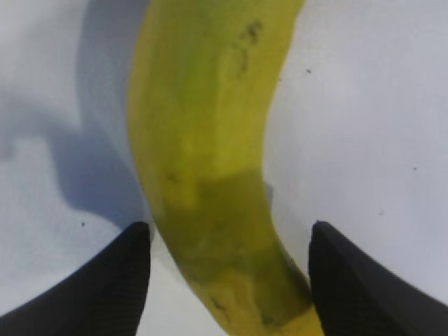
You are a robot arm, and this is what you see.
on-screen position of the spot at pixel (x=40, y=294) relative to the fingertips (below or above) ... Below.
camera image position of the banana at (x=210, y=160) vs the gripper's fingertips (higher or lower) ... Higher.
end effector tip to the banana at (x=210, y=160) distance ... 5cm.
